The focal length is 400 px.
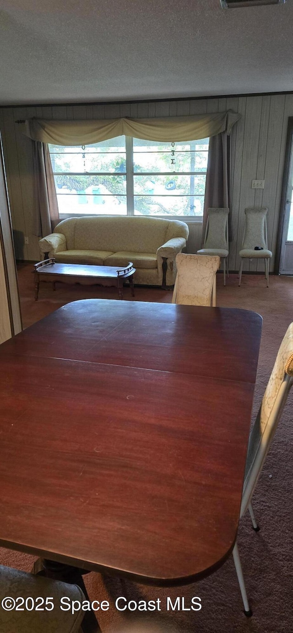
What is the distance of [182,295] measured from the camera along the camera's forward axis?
2.48 metres

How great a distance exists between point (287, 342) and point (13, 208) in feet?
19.8

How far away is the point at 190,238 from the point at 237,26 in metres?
3.21

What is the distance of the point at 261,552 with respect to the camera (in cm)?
148

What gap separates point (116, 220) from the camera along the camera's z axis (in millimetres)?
5473

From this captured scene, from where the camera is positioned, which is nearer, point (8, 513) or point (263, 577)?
point (8, 513)

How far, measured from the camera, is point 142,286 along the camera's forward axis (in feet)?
16.7

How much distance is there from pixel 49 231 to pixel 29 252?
1.96 feet

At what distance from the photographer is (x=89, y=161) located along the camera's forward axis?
5898 millimetres

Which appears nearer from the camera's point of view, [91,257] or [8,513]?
[8,513]

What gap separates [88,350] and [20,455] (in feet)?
2.15

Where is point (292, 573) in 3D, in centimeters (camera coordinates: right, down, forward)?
(51, 90, 140)

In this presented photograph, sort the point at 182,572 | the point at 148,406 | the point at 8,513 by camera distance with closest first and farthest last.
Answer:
1. the point at 182,572
2. the point at 8,513
3. the point at 148,406

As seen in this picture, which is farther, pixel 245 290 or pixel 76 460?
pixel 245 290

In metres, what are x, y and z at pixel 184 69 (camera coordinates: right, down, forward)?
(0.34, -2.25, 3.66)

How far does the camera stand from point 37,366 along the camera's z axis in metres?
1.43

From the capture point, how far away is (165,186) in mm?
5660

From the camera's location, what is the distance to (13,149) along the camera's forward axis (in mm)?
6086

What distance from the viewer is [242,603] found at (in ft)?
4.25

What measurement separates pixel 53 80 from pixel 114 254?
1.98 metres

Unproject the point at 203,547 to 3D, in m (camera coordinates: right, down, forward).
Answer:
(0.10, 0.42, 0.72)

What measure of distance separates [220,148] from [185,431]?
4.88 metres

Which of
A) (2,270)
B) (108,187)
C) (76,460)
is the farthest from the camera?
(108,187)
